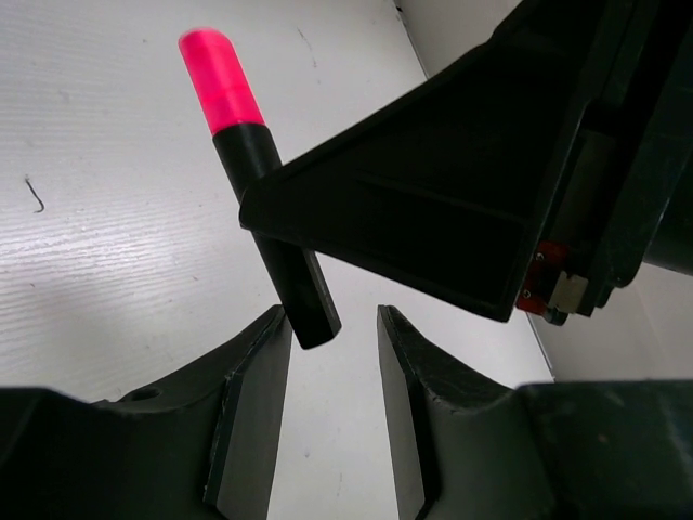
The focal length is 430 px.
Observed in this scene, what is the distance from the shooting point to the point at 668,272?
0.556 m

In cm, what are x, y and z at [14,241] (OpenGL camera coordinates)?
(-15.5, 1.2, -19.4)

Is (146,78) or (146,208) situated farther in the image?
(146,78)

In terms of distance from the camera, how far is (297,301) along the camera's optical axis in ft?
0.440

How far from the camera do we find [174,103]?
284 mm

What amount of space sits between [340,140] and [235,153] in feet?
0.114

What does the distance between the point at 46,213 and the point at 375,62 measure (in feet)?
1.400

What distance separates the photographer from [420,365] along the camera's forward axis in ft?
0.293

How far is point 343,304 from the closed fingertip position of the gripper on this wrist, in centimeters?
19.2

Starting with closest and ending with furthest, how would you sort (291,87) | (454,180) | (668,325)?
1. (454,180)
2. (291,87)
3. (668,325)

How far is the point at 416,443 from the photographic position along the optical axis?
0.215 ft

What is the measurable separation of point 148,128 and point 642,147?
0.865 ft

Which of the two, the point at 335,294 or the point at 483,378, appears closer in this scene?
the point at 483,378

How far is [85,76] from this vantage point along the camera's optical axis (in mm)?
244

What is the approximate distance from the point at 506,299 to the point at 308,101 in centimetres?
34.3

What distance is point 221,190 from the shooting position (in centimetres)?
28.9

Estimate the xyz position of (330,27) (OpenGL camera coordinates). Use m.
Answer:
(-0.021, 0.265, -0.467)

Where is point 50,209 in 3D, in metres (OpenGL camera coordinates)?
(-0.149, 0.028, -0.209)

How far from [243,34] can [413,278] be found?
336mm

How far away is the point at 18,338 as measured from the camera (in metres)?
0.184

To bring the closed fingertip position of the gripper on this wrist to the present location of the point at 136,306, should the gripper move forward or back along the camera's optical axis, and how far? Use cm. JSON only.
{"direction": "forward", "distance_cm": 7.5}

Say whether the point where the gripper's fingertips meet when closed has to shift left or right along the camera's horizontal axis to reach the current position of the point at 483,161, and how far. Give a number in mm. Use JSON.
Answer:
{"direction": "right", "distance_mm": 38}

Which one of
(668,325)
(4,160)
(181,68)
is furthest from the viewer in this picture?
(668,325)

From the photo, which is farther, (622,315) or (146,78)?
(622,315)

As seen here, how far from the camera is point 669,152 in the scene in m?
0.088

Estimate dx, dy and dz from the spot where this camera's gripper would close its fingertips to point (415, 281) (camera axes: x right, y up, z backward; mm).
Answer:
(23, 12, 41)

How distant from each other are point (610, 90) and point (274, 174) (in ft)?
0.276
